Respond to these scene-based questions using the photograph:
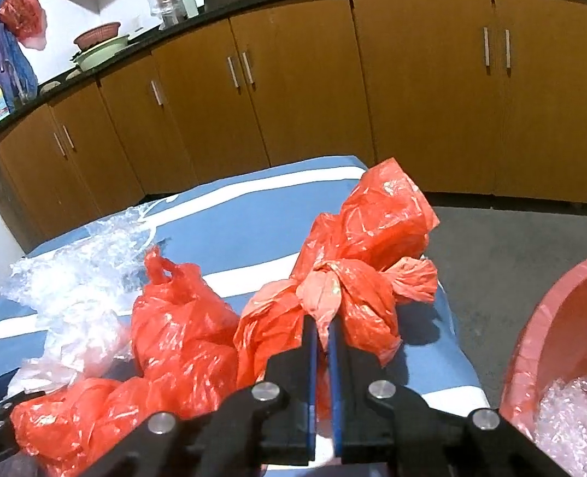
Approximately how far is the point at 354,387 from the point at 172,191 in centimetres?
152.4

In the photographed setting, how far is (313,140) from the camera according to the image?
1.055 meters

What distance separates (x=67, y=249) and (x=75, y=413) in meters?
0.208

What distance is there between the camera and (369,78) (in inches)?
33.70

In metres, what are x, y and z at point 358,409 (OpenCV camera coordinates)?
(0.015, 0.042, 0.074)

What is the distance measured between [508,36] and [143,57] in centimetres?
121.7

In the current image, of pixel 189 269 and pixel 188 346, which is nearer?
pixel 188 346

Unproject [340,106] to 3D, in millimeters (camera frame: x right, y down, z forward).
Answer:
(135, -395, 946)

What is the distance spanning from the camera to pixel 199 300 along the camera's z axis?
17.4 cm

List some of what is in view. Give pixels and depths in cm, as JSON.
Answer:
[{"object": "knotted red plastic bag", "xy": [368, 242], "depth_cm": 13.9}]

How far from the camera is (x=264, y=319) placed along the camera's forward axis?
0.138 metres

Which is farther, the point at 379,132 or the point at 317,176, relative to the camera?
the point at 379,132

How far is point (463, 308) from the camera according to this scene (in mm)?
738

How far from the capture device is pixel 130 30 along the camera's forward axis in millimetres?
1585

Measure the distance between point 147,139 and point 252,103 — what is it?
56.8 centimetres

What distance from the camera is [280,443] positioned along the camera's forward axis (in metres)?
0.066

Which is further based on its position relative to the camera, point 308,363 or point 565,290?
point 565,290

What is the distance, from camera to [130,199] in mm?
1485
